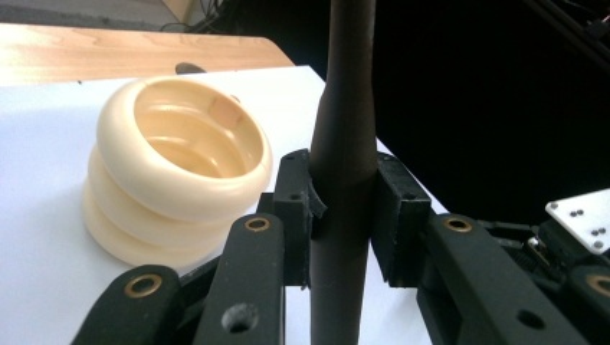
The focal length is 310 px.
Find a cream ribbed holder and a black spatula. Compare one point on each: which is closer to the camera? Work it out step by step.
Cream ribbed holder: at (179, 173), depth ≈ 15.6 cm
Black spatula: at (346, 130), depth ≈ 8.5 cm
Comparison: 8.5 < 15.6
Answer: black spatula
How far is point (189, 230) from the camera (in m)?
0.184
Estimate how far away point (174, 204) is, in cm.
16.0
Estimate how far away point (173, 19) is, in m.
1.714
